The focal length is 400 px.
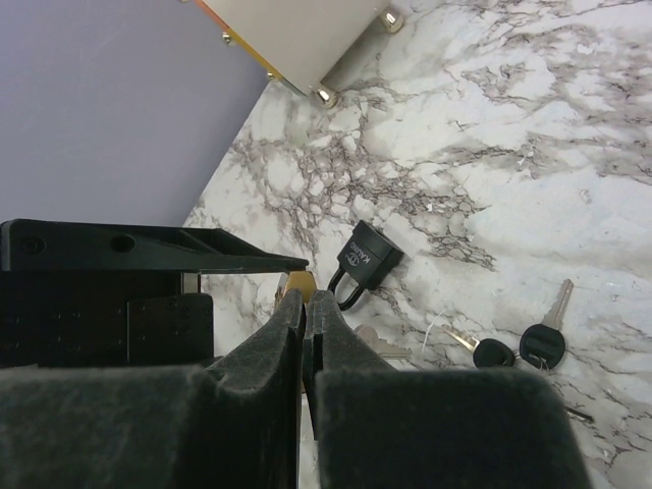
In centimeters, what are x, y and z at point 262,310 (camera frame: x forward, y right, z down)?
(49.1, -8.0, 7.8)

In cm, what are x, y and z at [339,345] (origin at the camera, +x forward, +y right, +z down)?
(9.0, 0.3, 2.2)

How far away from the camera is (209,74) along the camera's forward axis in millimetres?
686

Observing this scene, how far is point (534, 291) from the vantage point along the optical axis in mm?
288

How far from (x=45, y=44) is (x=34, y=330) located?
578 mm

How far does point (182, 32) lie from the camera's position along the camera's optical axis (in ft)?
2.10

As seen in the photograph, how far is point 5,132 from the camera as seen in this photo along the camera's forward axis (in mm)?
583

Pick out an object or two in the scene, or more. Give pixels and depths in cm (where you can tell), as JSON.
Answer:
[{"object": "silver key", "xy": [386, 348]}, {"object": "black padlock", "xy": [364, 260], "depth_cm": 37.4}]

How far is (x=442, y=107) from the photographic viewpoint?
1.352 feet

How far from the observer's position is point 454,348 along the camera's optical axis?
1.026ft

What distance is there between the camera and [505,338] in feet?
0.95

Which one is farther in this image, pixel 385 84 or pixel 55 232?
pixel 385 84

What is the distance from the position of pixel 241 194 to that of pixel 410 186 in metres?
0.31

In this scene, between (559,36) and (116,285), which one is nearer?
(116,285)

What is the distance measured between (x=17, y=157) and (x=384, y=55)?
56.2cm

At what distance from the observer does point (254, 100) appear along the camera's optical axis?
2.436 feet

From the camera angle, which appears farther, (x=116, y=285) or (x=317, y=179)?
(x=317, y=179)

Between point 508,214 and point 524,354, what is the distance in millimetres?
113
